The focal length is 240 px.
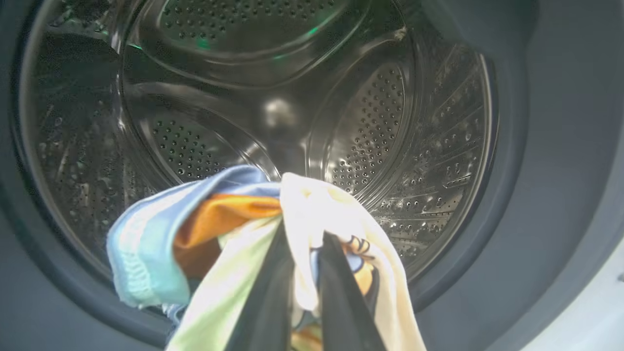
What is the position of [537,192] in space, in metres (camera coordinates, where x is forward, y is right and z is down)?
(0.112, 0.108, 0.008)

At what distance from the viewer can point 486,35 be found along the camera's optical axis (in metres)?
0.094

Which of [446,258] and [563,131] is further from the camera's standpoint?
[446,258]

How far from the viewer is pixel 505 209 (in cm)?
13.0

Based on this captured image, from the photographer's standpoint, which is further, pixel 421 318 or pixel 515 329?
pixel 421 318

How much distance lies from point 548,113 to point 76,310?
299 mm

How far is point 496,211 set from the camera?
13.6 centimetres

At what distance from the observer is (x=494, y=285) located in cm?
13.7

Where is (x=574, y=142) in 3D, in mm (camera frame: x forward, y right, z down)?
(91, 104, -13)

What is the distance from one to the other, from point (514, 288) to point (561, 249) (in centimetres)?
3.3

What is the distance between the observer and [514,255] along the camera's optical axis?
0.419 ft

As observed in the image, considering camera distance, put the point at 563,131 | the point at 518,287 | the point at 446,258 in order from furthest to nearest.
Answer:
the point at 446,258 → the point at 518,287 → the point at 563,131

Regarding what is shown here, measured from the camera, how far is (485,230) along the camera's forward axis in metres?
0.144

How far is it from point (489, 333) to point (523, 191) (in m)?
0.088

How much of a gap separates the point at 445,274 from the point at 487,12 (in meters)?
0.159

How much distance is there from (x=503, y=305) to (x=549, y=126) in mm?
102

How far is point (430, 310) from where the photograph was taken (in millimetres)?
175

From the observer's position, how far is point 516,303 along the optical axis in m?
0.129

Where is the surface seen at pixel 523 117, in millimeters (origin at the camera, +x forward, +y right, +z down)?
(106, 96, -26)

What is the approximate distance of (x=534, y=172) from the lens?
0.362 ft

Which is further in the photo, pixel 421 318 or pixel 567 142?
pixel 421 318

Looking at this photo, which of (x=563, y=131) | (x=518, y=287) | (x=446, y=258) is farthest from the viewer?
(x=446, y=258)
